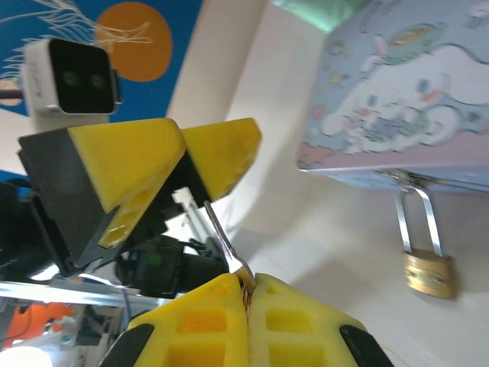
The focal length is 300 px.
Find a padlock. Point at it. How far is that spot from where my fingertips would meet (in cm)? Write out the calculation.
Where the fingertips would meet: at (247, 290), depth ≈ 9.4 cm
Padlock: at (430, 271), depth ≈ 18.6 cm
Ahead = object depth − fingertip depth = 18.6 − 9.4 = 9.2 cm
Right of the fingertips ≈ 11.6 cm
Down from the fingertips ≈ 2.1 cm
Distance = √(ahead² + right² + down²) = √(9.2² + 11.6² + 2.1²) = 15.0 cm
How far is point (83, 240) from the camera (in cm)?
11.7
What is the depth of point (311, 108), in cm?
25.4
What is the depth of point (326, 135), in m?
0.226
